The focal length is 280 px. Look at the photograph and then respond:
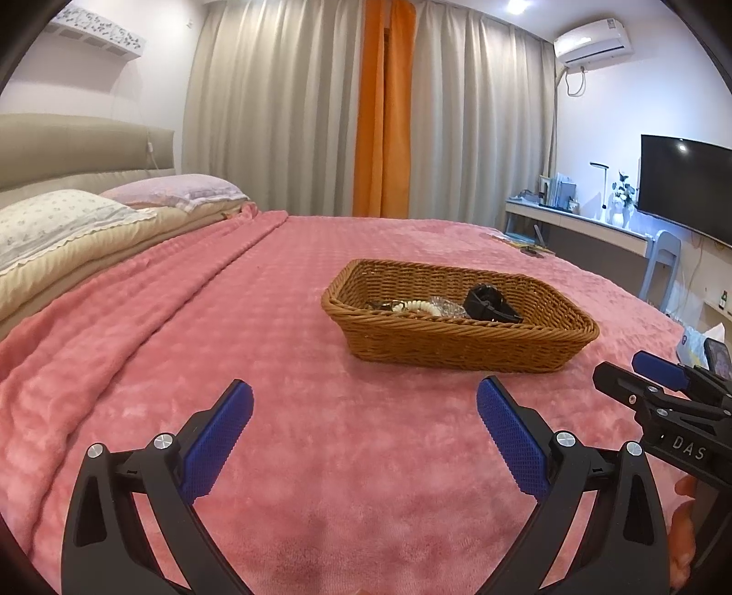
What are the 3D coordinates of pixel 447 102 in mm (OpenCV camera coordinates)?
(642, -1576, 1740)

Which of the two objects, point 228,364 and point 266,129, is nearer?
point 228,364

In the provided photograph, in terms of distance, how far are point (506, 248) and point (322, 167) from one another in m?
1.454

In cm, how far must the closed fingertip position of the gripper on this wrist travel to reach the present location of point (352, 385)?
11.5

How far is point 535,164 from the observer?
1.946 meters

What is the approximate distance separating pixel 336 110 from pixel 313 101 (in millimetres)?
189

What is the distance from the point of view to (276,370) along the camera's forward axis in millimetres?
250

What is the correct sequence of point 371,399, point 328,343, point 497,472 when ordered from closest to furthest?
1. point 497,472
2. point 371,399
3. point 328,343

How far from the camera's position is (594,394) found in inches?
8.26

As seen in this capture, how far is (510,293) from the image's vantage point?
1.219 feet

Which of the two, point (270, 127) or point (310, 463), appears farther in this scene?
point (270, 127)

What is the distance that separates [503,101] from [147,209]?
100.65 inches

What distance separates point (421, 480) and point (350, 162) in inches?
79.51

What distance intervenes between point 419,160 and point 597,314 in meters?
1.874

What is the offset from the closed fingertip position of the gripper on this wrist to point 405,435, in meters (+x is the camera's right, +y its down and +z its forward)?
(0.029, 0.061, 0.056)

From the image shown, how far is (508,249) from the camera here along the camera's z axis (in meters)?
0.883

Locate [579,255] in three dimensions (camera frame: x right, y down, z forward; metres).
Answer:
(1.551, -0.343, 1.587)

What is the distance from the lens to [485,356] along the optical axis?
0.810 ft

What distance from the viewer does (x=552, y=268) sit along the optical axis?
2.274 feet

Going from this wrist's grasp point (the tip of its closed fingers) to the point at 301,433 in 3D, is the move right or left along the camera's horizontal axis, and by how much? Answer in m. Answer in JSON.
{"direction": "left", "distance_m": 0.046}

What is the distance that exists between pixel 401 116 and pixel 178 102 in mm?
1742

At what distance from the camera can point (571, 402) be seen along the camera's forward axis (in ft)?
0.672

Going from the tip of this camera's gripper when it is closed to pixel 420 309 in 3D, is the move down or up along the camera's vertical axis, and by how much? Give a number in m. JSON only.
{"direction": "up", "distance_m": 0.028}

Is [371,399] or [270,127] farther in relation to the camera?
[270,127]

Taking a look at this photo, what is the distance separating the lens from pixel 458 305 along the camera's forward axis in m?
0.379

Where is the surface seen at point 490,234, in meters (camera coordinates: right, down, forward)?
(0.589, -0.326, 1.214)

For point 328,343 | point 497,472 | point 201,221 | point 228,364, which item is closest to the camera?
point 497,472
